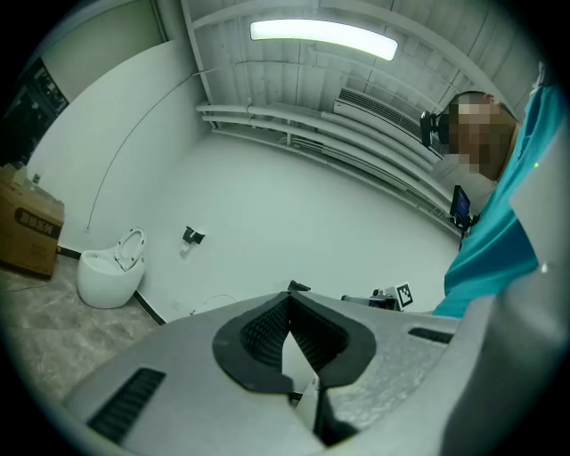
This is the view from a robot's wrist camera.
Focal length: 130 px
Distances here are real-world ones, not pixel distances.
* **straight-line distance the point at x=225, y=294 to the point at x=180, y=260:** 0.6 m
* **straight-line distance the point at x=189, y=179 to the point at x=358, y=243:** 2.2 m
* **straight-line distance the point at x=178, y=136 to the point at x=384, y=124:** 2.6 m
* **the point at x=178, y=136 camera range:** 1.4 m
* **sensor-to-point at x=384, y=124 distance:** 1.0 m
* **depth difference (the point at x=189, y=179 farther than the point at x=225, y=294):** 0.4 m
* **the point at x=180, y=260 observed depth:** 1.1 m
